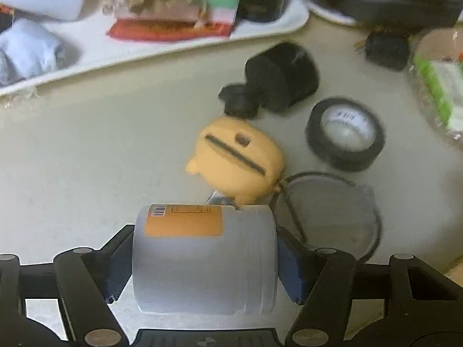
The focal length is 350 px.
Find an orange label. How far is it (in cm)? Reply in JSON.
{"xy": [183, 222], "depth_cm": 14.1}
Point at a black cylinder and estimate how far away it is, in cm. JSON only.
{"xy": [282, 77], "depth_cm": 27.6}
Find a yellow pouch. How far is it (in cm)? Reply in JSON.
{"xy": [239, 153], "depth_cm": 24.6}
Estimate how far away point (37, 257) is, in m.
0.233
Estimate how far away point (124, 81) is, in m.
0.339
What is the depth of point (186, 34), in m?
0.364
